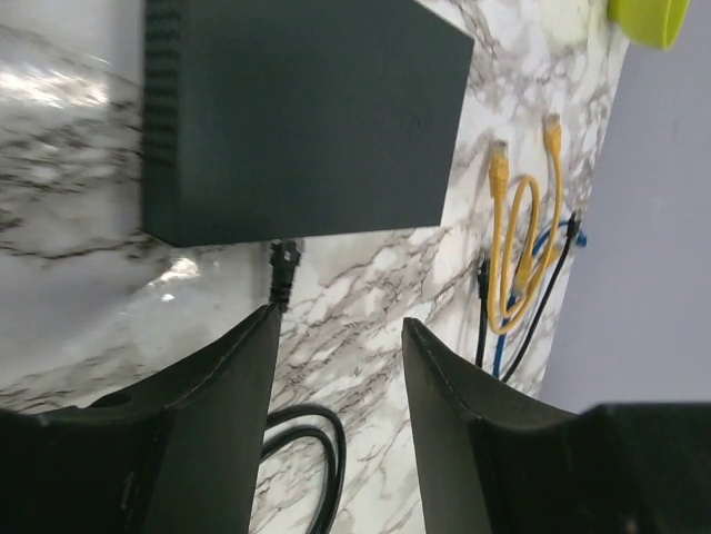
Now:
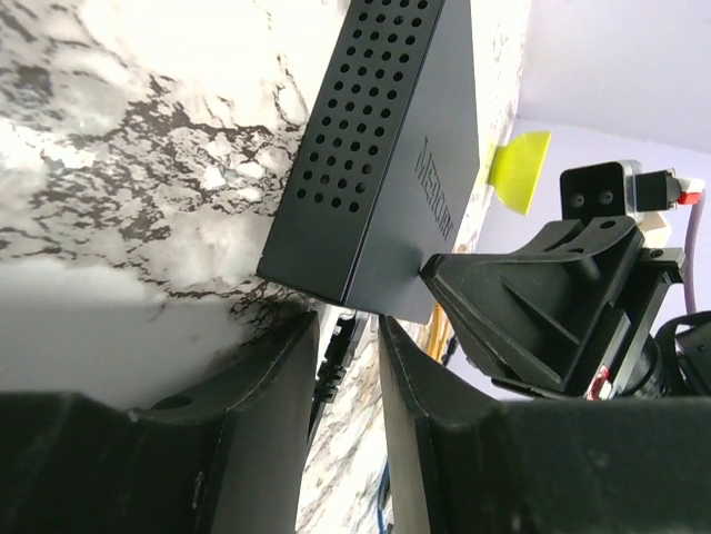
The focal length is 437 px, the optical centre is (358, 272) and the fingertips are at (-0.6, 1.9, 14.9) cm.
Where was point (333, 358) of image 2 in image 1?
[275, 275]
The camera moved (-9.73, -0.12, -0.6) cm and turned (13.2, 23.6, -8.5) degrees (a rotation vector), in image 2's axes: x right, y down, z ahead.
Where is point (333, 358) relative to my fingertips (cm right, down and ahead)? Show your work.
In image 1: (275, 275)
Lens distortion: small
Without the rotation = (275, 275) rotated by (-13.2, -23.6, 8.5) degrees = (45, 359)
Parallax in x = 45 − 333 = -288 px
Pixels from centre = 45 − 358 = -313 px
Depth = (focal length × move right − pixels from centre × move ahead) ÷ parallax = (437 × (-9.73) − (-313) × (-0.6)) ÷ (-288) = (-4252.01 − 187.8) ÷ (-288) = -4439.81 ÷ (-288) = 15.4 cm
Right of the camera = (x − centre x) × depth ÷ focal length = (333 − 358) × 15.4 ÷ 437 = -0.9 cm
Down from the camera = (y − centre y) × depth ÷ focal length = (358 − 272) × 15.4 ÷ 437 = 3.0 cm
Offset = (right, down, depth) − fingertips = (-0.9, 3.0, 15.4) − (-0.6, 1.9, 14.9) = (-0.3, 1.1, 0.5) cm
Would closing now pinch that exact spot? maybe
